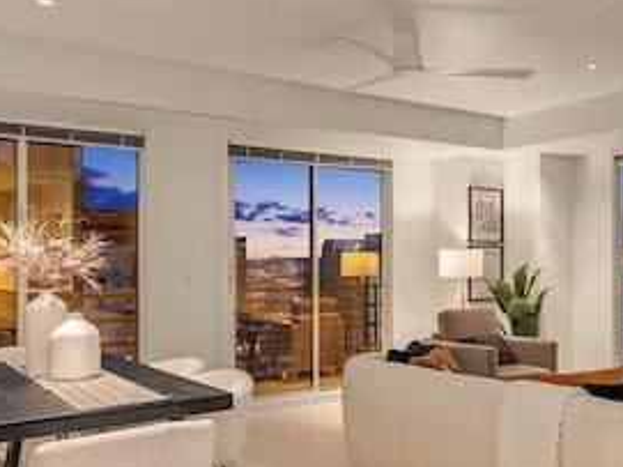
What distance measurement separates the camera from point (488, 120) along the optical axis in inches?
273

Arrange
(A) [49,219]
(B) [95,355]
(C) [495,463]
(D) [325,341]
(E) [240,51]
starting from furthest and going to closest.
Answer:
(D) [325,341] > (A) [49,219] > (E) [240,51] > (B) [95,355] > (C) [495,463]

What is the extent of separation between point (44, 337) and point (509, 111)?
4363mm

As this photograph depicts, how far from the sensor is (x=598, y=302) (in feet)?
22.9

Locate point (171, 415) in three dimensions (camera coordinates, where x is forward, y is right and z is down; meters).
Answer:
(3.04, -0.53, 0.71)

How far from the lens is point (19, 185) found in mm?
5918

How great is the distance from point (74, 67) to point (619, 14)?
325cm

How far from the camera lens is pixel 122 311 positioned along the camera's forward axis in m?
6.29

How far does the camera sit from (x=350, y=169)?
7326 millimetres

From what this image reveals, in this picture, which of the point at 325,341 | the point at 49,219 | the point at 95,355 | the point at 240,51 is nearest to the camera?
the point at 95,355

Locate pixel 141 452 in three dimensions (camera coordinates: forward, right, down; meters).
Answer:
(2.61, -0.55, 0.73)

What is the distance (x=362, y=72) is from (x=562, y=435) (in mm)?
3288

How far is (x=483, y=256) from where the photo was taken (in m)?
7.06

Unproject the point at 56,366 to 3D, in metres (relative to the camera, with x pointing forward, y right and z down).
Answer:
(3.69, -1.15, 0.62)

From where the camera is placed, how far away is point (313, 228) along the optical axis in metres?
7.15

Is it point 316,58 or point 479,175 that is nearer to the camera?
point 316,58

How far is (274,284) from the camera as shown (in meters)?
6.98

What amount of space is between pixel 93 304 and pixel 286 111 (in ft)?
6.90

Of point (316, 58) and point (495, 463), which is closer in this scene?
point (495, 463)

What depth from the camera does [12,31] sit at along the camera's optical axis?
4.84m

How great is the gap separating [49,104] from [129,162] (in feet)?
3.64

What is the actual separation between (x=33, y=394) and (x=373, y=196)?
462cm
